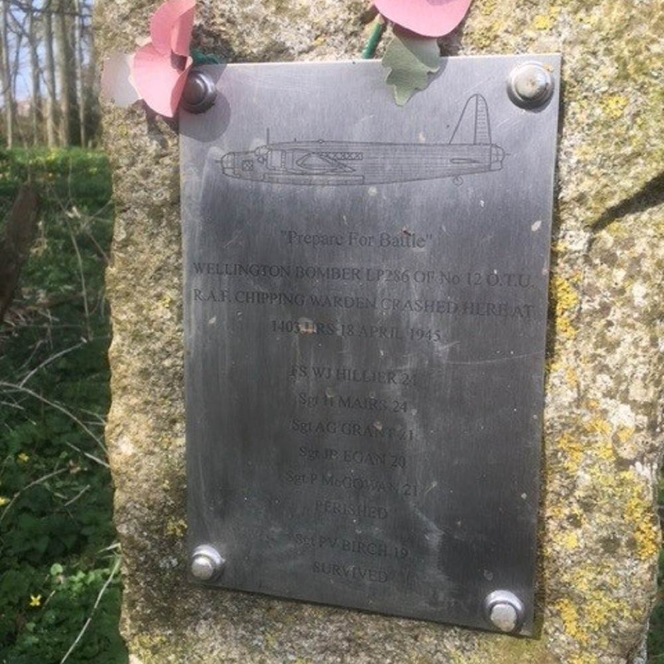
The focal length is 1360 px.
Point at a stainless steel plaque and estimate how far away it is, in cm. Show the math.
Location: (371, 334)
Opposite edges: (367, 63), (371, 609)
Span in the image = √((371 − 367)² + (609 − 63)²) = 546 px
True span ≈ 29.1 cm
Distance from the camera = focal length × true span / span in the image = 1360 × 29.1 / 546 = 72.5 cm
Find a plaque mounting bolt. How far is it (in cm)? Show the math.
Location: (530, 85)
Opposite edges: (510, 99), (550, 72)
Span in the image = √((550 − 510)² + (99 − 72)²) = 48 px
True span ≈ 2.4 cm
Distance from the camera = focal length × true span / span in the image = 1360 × 2.4 / 48 = 68.0 cm
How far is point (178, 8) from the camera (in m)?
0.722
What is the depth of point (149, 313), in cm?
77.1
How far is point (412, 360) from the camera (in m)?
0.718
